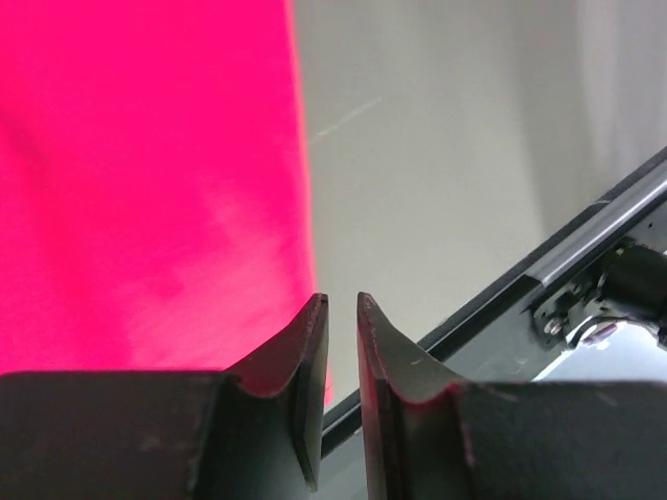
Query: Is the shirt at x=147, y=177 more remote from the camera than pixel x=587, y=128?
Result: no
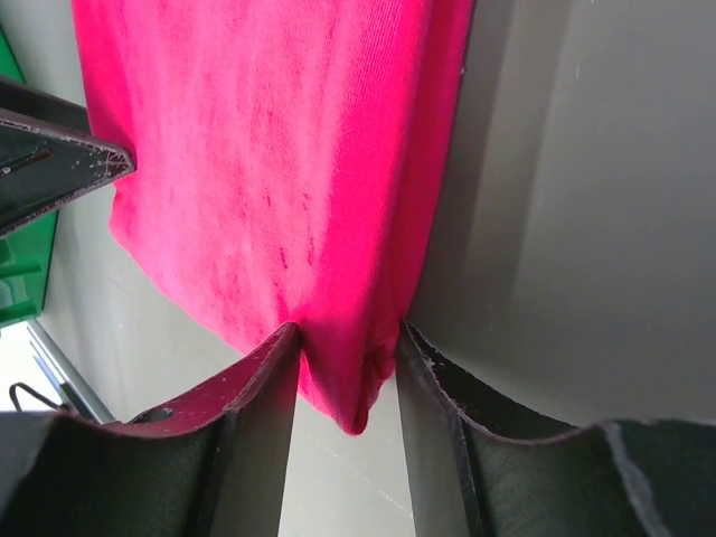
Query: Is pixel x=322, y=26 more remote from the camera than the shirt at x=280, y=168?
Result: no
